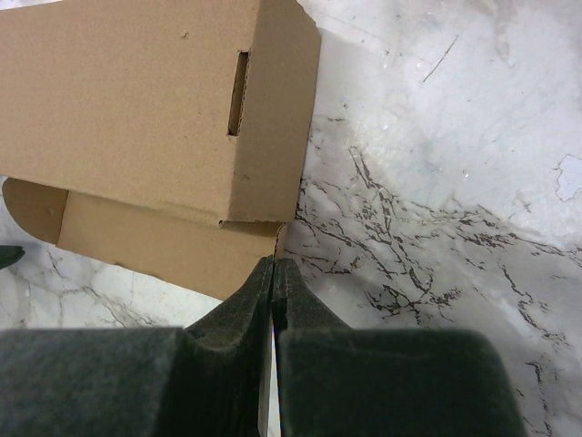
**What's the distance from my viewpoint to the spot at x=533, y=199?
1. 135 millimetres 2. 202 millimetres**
1.

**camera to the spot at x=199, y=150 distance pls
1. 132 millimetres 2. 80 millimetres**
1.

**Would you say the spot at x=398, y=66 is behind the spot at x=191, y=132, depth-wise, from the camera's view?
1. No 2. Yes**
2.

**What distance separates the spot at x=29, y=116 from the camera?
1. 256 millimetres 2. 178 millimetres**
2.

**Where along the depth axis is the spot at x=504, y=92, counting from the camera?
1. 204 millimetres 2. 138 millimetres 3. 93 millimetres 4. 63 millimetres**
2.

